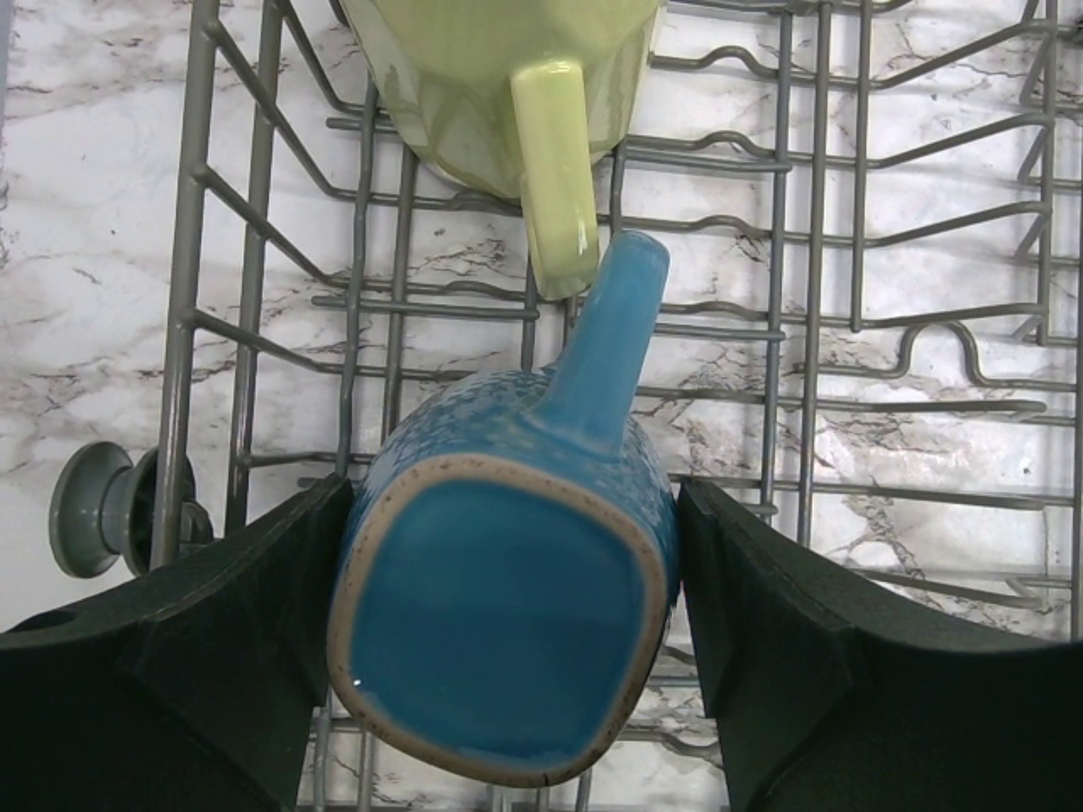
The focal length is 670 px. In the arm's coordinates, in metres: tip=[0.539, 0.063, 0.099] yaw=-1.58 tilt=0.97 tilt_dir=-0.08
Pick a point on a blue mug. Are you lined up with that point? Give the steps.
Blue mug: at (500, 626)
Going straight down, the gripper lands at: (517, 498)
Gap right in the image ~ -0.005 m
Gap up in the image ~ -0.019 m
Image right, in the arm's axes = (cos(yaw), sin(yaw)) = (cos(-1.58), sin(-1.58)) = (-0.009, -1.000)
Image up, in the arm's axes = (-sin(yaw), cos(yaw)) = (1.000, -0.009)
Move = gap right * image right + gap up * image up = -0.005 * (-0.009, -1.000) + (-0.019) * (1.000, -0.009) = (-0.019, 0.005) m
New position = tip + move = (0.539, 0.063) + (-0.019, 0.005) = (0.520, 0.068) m
Distance to move = sqrt((-0.019)**2 + 0.005**2) = 0.01965 m
Lined up (within 0.02 m)? 0.01965 < 0.02, so yes
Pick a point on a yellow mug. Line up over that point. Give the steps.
Yellow mug: at (508, 85)
Going straight down, the gripper lands at: (517, 498)
Gap right in the image ~ -0.003 m
Gap up in the image ~ 0.085 m
Image right, in the arm's axes = (cos(yaw), sin(yaw)) = (cos(-1.58), sin(-1.58)) = (-0.009, -1.000)
Image up, in the arm's axes = (-sin(yaw), cos(yaw)) = (1.000, -0.009)
Move = gap right * image right + gap up * image up = -0.003 * (-0.009, -1.000) + 0.085 * (1.000, -0.009) = (0.085, 0.002) m
New position = tip + move = (0.539, 0.063) + (0.085, 0.002) = (0.624, 0.065) m
Distance to move = sqrt(0.085**2 + 0.002**2) = 0.085 m
Lined up to begin with (within 0.02 m)? 0.085 >= 0.02, so no
